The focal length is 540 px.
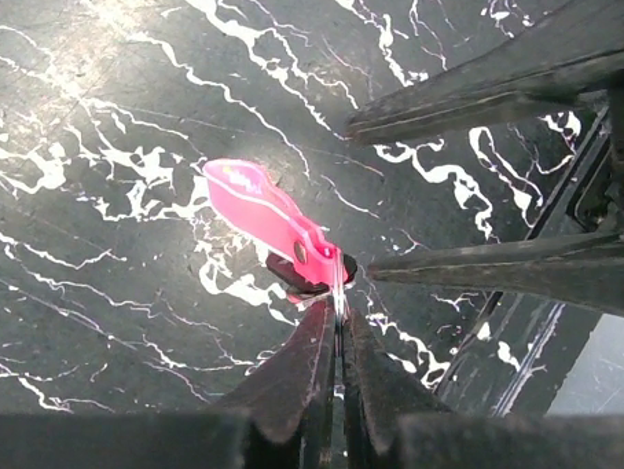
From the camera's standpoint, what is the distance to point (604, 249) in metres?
0.112

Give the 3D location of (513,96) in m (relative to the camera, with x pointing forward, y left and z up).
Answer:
(0.113, -0.043, 0.029)

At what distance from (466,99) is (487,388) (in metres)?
0.387

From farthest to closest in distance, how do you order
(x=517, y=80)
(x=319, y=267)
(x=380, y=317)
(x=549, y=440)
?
(x=380, y=317), (x=319, y=267), (x=517, y=80), (x=549, y=440)

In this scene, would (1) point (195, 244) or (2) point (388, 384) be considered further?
(1) point (195, 244)

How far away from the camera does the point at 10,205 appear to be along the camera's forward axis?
11.67 inches

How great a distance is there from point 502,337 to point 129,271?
0.991ft

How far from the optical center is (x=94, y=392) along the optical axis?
0.327 metres

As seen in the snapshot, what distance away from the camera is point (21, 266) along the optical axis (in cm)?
30.3

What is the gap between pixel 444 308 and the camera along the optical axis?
41.9 cm

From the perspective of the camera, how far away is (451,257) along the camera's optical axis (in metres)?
0.131

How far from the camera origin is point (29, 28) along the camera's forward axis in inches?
11.30

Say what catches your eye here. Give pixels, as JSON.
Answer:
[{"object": "keyring", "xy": [265, 213]}]

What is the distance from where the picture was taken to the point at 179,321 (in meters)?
0.341

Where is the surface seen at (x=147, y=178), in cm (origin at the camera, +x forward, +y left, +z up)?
(32.0, 9.5, 3.3)

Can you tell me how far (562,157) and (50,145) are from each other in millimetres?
381

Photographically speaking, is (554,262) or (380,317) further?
(380,317)

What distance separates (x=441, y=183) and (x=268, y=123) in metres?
0.140
